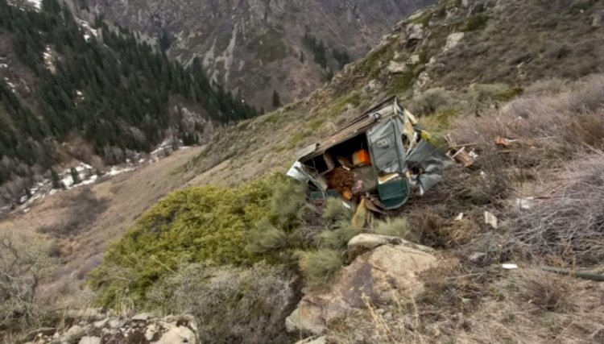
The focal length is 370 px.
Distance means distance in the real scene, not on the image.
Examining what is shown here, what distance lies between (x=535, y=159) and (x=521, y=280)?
8.94 feet

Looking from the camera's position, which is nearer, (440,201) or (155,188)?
(440,201)

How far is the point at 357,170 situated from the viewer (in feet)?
20.6

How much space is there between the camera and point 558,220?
3760 mm

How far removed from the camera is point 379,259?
4.30m

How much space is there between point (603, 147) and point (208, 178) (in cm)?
2419

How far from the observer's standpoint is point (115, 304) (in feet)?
20.3

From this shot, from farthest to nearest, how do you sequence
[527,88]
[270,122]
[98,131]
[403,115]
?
[98,131]
[270,122]
[527,88]
[403,115]

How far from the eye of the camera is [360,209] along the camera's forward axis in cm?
556

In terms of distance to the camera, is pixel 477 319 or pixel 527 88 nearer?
pixel 477 319

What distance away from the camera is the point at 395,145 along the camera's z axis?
18.4 feet

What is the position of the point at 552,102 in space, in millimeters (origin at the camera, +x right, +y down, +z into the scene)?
(4784, -1325, 7109)

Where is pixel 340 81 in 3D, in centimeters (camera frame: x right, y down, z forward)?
(337, -795, 3275)

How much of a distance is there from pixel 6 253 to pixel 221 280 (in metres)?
6.08

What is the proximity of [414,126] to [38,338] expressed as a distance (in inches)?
248

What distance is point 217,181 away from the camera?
22.3 meters

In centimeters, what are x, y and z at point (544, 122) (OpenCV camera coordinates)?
(392, -79, 600)

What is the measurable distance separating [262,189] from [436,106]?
7561 mm

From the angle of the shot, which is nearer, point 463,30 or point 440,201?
point 440,201

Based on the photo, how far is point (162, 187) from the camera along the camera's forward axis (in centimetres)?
3738

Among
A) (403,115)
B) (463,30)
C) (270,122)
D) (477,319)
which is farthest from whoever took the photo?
(270,122)

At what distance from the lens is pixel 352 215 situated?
576 centimetres

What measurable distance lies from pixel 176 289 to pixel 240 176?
519 inches
